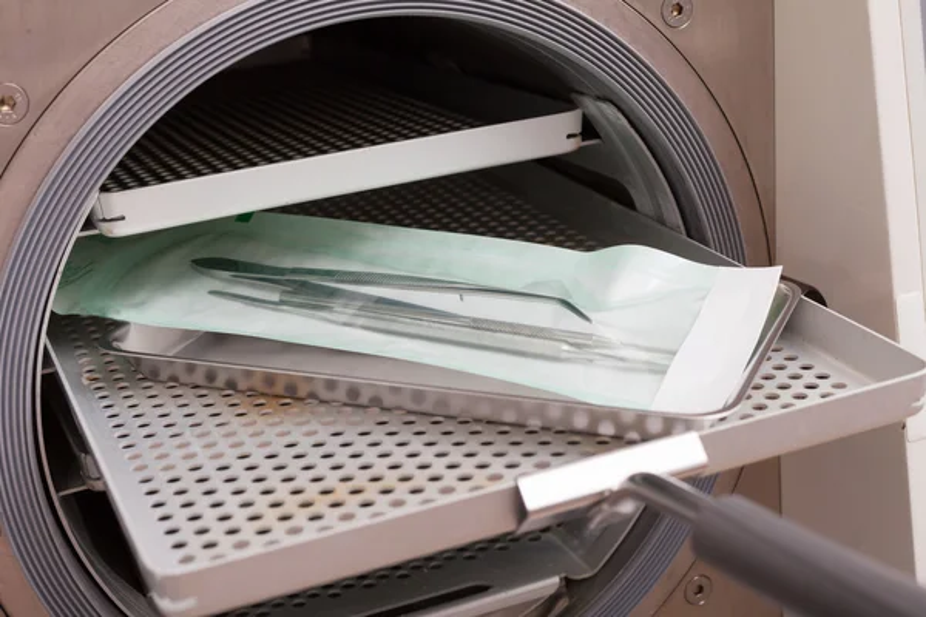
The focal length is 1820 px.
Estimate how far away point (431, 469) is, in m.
0.514
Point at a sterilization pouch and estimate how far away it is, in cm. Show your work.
Position in the image: (442, 306)
Edge pixels: (71, 262), (757, 337)
Size in the image = √((757 − 71)² + (337 − 262)²) = 690 px
Real size ≈ 22.3 cm
Distance from the camera = focal length × real size / size in the image = 1820 × 22.3 / 690 = 58.8 cm
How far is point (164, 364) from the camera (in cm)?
57.1
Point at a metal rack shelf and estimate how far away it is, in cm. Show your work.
Position in the image: (318, 144)
Edge pixels: (105, 181), (573, 107)
Size in the image = √((573 − 105)² + (181 − 107)²) = 474 px
Real size ≈ 16.4 cm
Distance from the camera = focal length × real size / size in the image = 1820 × 16.4 / 474 = 63.0 cm
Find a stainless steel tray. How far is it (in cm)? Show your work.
Position in the image: (403, 381)
Edge pixels: (101, 344), (743, 400)
Size in the image = √((743 − 101)² + (400 − 344)²) = 644 px
Real size ≈ 19.6 cm
Distance from the camera = focal length × real size / size in the image = 1820 × 19.6 / 644 = 55.4 cm
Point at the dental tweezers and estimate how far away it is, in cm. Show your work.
Position in the image: (445, 324)
Edge pixels: (209, 292), (667, 361)
Size in the image = √((667 − 209)² + (361 − 292)²) = 463 px
Real size ≈ 14.7 cm
Distance from the camera = focal length × real size / size in the image = 1820 × 14.7 / 463 = 57.8 cm
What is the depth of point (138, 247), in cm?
64.1
